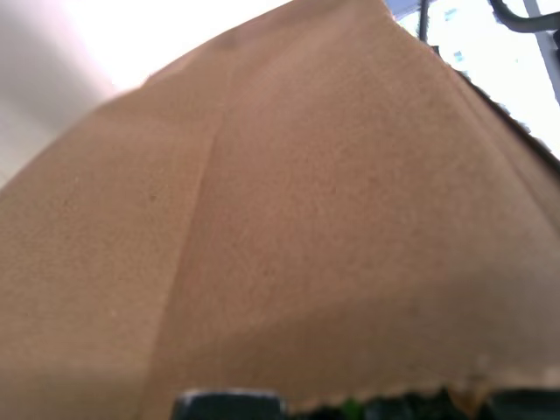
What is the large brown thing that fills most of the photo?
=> Paper or card, possibly a bag
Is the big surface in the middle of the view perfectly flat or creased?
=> Creased
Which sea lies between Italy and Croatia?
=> The Adriatic Sea lies between Italy and Croatia.
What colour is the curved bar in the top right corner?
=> Black
Which is closest to the camera between the point at (250, 268) and the spot @ (352, 408)? Answer in a sentence.
=> The spot @ (352, 408) sits closer.
I want the one farther from the camera, the point at (464, 348) or the point at (357, 231). Answer in a sentence.
=> The point at (357, 231) lies farther out.
